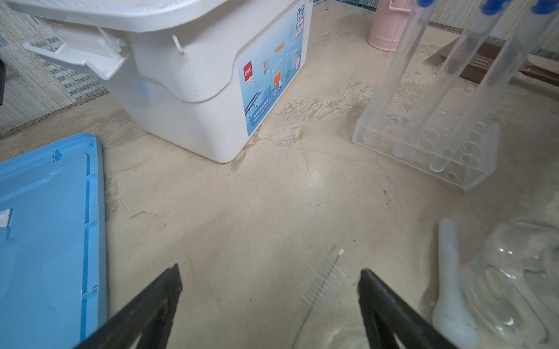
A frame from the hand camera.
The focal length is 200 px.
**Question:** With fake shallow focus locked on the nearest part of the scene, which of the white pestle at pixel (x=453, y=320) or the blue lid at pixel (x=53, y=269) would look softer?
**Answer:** the blue lid

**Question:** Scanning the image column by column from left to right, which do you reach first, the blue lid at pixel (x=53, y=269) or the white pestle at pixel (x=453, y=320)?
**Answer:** the blue lid

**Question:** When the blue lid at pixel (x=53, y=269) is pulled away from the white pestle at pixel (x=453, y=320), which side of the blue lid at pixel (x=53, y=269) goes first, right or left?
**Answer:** left

